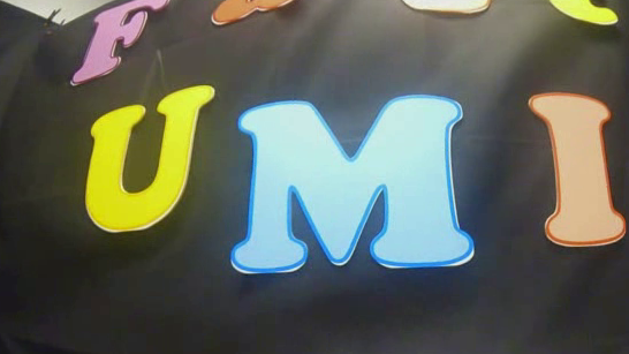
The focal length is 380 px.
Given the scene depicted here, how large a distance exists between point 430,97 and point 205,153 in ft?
1.236

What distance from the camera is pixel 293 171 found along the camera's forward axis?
558mm

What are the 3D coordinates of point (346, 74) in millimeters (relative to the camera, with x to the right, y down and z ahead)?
(42, -201, 613)

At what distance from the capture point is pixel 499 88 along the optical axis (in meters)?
0.545

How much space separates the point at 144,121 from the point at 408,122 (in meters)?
0.505

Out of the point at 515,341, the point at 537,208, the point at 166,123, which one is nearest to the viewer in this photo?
the point at 515,341

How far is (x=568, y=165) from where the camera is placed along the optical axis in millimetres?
473

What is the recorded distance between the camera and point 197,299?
53.7 cm

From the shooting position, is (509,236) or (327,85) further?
(327,85)

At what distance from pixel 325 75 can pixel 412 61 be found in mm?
148

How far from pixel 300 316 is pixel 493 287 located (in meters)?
0.280

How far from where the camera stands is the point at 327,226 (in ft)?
1.691

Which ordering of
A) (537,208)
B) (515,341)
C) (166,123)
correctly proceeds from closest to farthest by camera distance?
(515,341) → (537,208) → (166,123)

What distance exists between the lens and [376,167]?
1.738ft

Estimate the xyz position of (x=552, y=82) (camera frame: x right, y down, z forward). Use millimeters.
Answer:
(384, -218, 533)

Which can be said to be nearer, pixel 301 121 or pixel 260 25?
pixel 301 121

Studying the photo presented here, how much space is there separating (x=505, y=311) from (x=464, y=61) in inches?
18.56

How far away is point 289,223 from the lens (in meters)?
0.534

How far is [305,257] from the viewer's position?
51.1 cm

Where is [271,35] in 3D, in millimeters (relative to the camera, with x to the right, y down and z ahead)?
(-105, -328, 692)

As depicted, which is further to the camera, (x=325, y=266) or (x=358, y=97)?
(x=358, y=97)

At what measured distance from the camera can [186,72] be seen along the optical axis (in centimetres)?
70.7

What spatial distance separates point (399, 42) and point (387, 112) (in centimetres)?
18.0
